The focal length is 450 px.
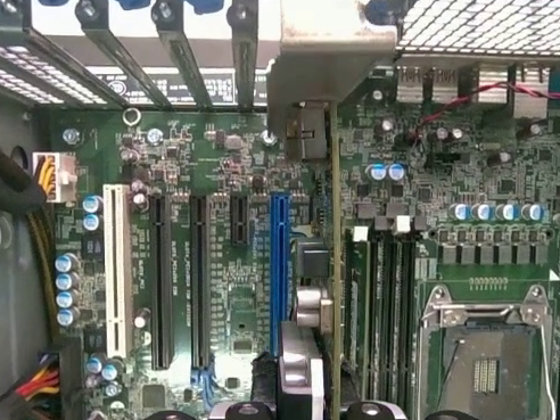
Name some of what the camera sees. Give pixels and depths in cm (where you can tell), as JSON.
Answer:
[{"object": "green motherboard", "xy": [222, 182], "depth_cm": 23.2}, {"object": "gpu", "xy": [336, 297]}]

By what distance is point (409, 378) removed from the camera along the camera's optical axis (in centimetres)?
24.0

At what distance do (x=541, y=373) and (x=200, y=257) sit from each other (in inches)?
7.87

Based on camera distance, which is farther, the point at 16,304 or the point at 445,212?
the point at 445,212

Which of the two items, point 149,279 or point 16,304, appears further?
point 149,279

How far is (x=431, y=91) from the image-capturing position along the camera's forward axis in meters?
0.225

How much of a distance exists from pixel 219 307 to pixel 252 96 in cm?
10.8

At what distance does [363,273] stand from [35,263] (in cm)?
16.6

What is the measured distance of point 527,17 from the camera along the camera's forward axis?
16.2 cm

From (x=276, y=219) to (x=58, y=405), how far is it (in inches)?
5.43

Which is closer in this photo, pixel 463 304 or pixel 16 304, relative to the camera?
pixel 16 304

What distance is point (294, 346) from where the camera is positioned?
12.9 centimetres

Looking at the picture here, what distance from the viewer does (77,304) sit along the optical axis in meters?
0.226

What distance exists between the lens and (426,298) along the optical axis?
0.791 ft

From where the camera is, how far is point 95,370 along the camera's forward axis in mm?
221

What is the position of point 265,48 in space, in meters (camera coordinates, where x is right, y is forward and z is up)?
(-0.004, 0.140, 0.049)

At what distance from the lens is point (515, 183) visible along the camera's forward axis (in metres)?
0.244

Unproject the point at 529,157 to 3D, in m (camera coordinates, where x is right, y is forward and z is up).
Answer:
(0.135, 0.244, 0.028)
